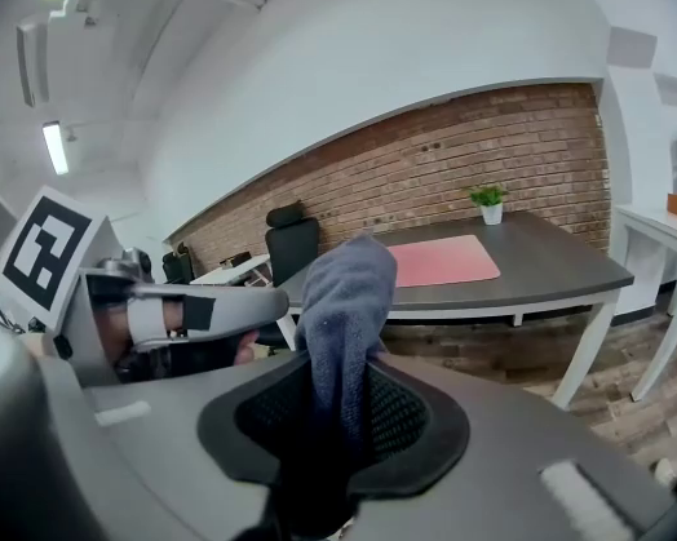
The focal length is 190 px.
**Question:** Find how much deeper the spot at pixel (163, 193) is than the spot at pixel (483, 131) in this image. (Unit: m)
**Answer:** 1.57 meters

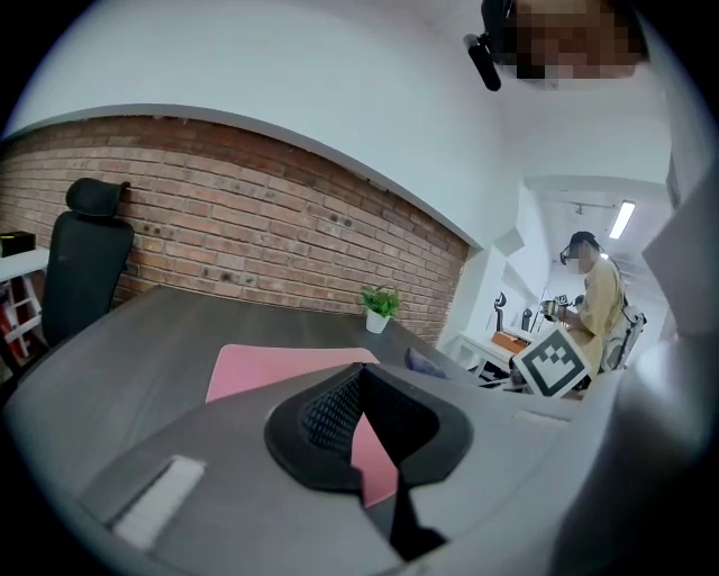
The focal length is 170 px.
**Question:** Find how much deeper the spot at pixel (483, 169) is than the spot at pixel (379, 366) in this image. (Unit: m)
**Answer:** 0.84 meters

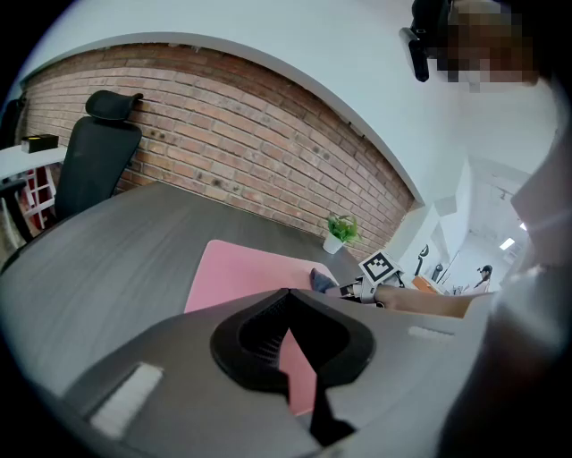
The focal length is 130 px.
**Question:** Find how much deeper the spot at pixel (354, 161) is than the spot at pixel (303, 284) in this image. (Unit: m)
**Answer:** 0.34 meters

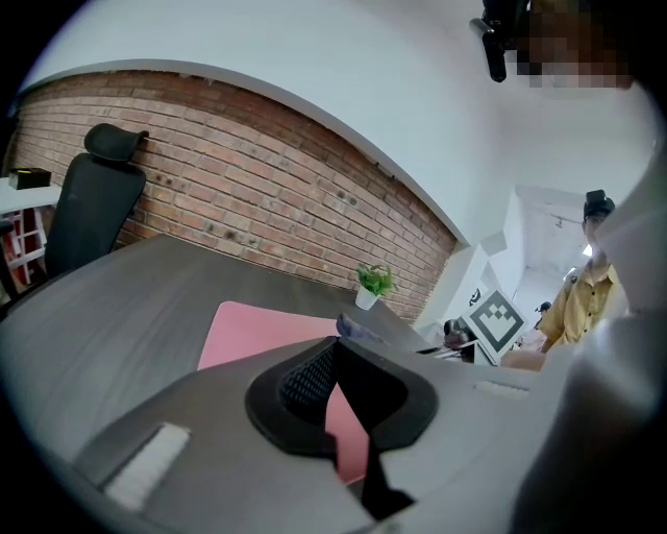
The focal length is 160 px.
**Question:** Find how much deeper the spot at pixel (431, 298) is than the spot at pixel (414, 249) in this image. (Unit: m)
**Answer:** 0.25 meters

